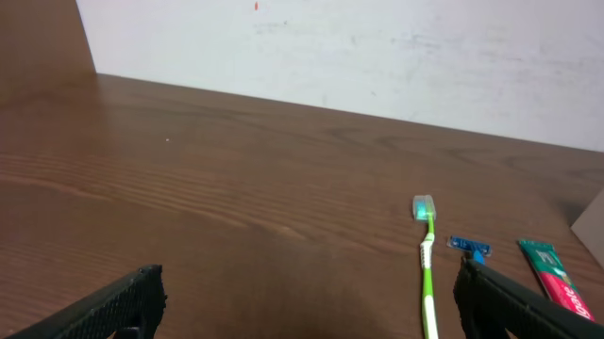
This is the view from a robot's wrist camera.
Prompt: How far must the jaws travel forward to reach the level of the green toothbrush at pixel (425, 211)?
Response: 9.0 in or so.

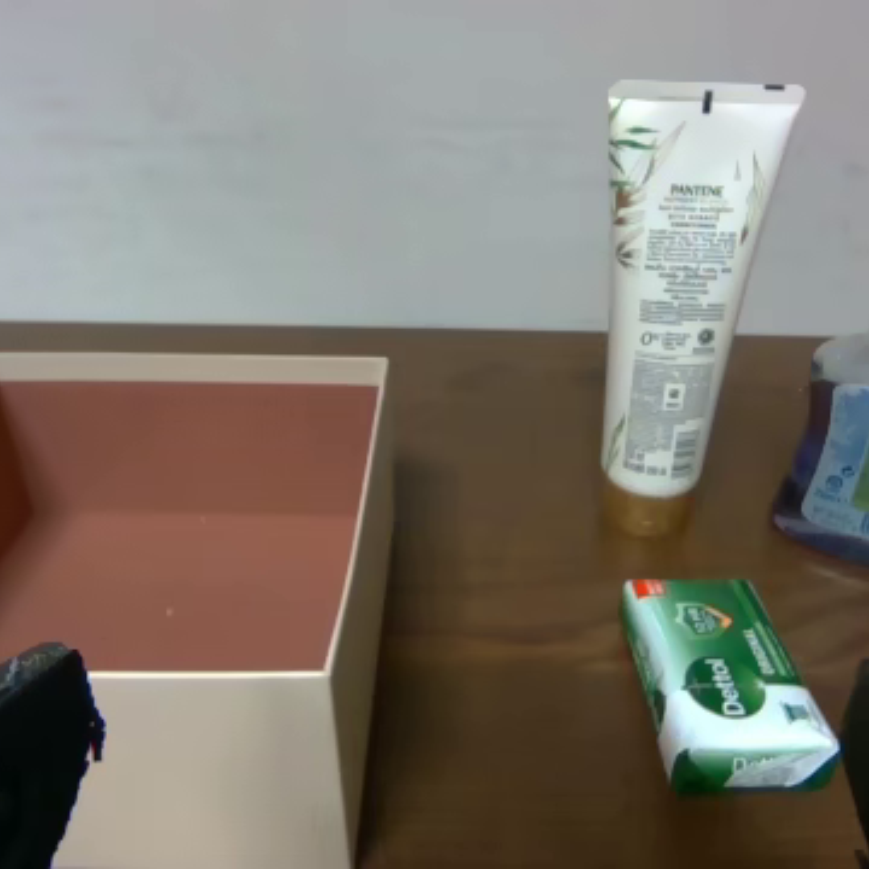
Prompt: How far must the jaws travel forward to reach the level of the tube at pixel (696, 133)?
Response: 10.5 in or so.

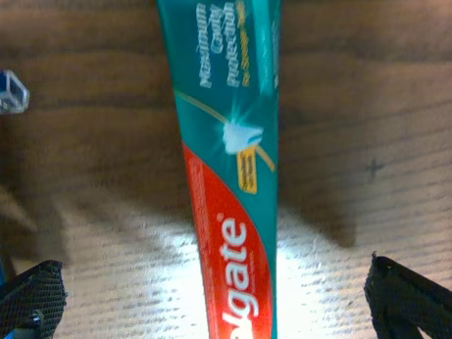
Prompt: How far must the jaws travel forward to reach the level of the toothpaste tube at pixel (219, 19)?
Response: 0.4 in or so.

